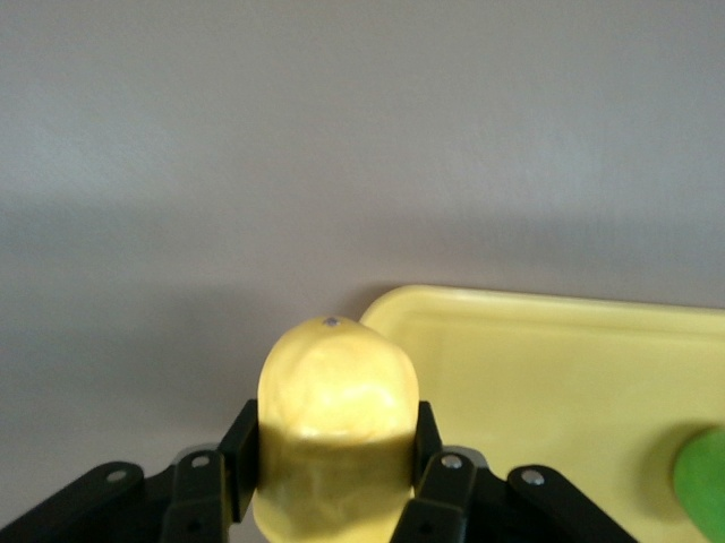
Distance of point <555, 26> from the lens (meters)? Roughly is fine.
Looks like 0.25 meters.
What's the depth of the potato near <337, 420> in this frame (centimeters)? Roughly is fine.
Approximately 13 centimeters.
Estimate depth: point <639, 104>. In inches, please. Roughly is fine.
Around 10 inches.
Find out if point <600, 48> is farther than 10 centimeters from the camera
yep
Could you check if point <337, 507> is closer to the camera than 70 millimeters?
nope
